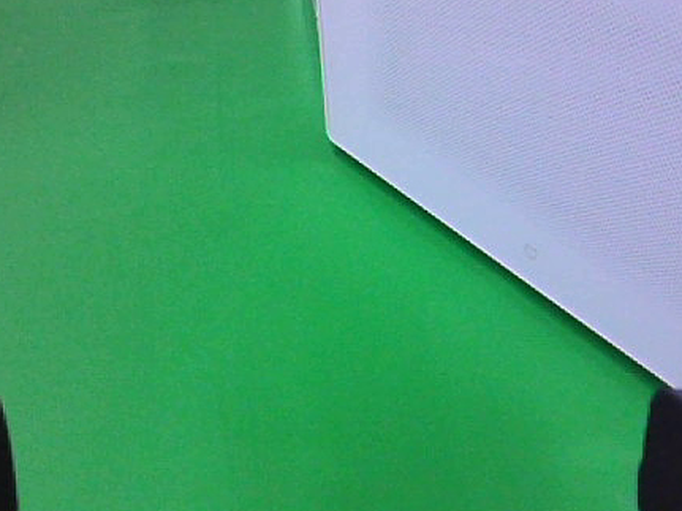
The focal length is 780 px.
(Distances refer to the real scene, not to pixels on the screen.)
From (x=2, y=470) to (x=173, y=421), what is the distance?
292mm

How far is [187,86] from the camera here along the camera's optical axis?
23.78 inches

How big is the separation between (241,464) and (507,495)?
5.00 inches

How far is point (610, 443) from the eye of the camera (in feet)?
1.25

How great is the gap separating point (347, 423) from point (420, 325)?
73 millimetres

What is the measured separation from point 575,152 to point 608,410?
0.13 m

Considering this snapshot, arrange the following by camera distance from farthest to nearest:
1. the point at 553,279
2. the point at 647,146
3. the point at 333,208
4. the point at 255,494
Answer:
the point at 333,208, the point at 553,279, the point at 255,494, the point at 647,146

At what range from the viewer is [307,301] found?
0.45 metres

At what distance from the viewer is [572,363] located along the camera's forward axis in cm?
41.4

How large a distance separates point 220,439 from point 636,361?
21.5 cm

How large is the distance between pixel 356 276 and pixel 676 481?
0.35 meters

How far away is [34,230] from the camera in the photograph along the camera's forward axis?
0.51 metres

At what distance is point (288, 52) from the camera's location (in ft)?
2.06

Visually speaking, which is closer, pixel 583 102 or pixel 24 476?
pixel 583 102

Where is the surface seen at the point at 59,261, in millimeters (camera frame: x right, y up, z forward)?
(-174, -4, 483)

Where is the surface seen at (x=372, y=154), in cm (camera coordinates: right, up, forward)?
(2.0, 6.5, 50.1)

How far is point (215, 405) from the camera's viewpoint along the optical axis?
40.5 cm

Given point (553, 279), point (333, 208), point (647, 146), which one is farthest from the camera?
point (333, 208)

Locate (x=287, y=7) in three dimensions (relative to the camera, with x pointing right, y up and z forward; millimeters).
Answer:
(-47, 215, 674)

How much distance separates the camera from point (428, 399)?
0.40 m

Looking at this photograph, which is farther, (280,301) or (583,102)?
(280,301)

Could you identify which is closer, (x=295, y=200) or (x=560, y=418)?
(x=560, y=418)

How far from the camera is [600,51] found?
0.32 meters
